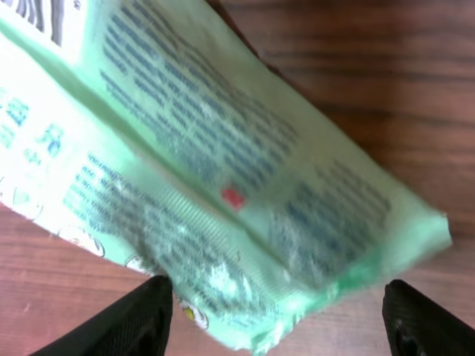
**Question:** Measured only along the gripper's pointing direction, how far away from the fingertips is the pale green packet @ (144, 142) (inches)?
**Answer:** 0.5

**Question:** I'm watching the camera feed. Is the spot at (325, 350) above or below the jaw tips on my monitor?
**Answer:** Below

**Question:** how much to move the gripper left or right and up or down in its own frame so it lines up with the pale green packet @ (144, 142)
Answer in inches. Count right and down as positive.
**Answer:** (-1.5, -1.7)

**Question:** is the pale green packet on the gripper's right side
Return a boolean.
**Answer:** False

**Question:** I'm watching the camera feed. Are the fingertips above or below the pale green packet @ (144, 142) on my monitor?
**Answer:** Below

